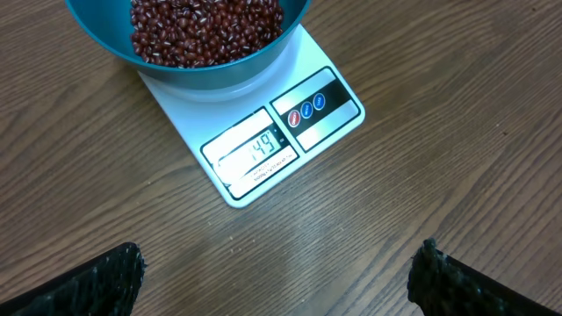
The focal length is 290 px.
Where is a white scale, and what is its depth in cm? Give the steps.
Location: (256, 126)
Edges: (187, 144), (321, 51)
Apparent size = sqrt((321 - 187)**2 + (144 - 51)**2) = 163 px
Actual size ~ 14.9 cm
Depth = focal length * actual size / apparent size = 290 * 14.9 / 163 = 26.5 cm
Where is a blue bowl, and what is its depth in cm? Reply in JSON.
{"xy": [102, 16], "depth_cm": 20.4}
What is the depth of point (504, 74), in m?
0.303
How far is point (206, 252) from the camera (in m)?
0.241
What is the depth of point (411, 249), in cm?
25.4
